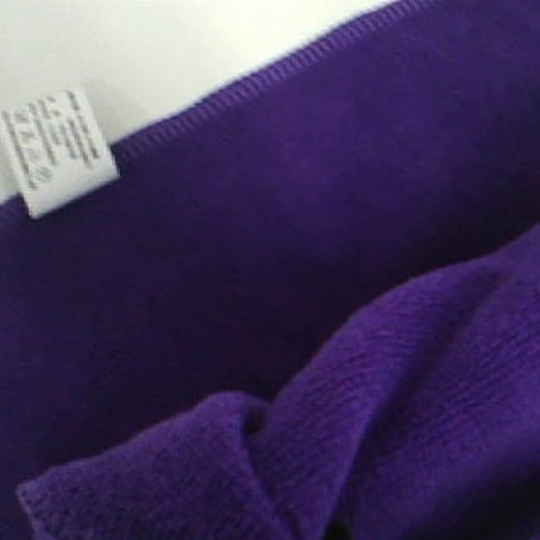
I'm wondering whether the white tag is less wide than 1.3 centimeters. no
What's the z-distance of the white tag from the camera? 22.5 centimeters
